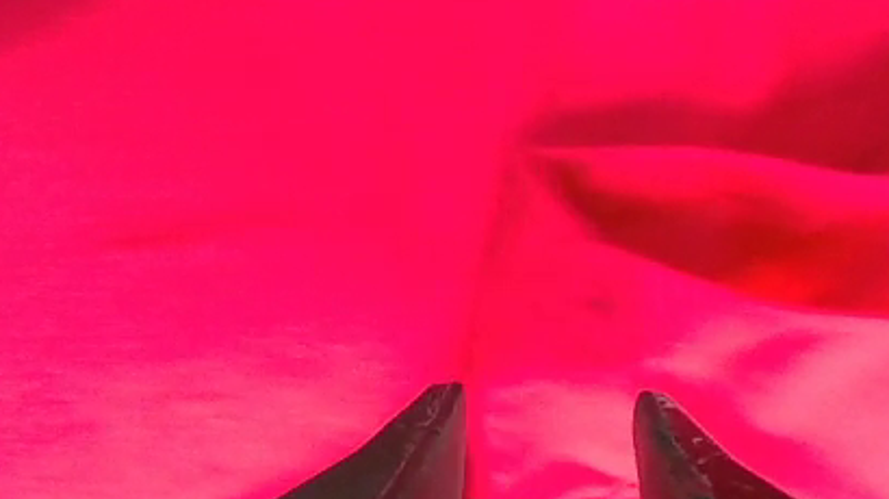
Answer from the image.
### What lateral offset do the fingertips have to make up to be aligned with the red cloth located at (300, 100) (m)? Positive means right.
-0.042

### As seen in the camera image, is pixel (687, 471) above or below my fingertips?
below

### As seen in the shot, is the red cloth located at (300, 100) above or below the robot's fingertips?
above

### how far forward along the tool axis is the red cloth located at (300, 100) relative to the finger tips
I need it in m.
0.035

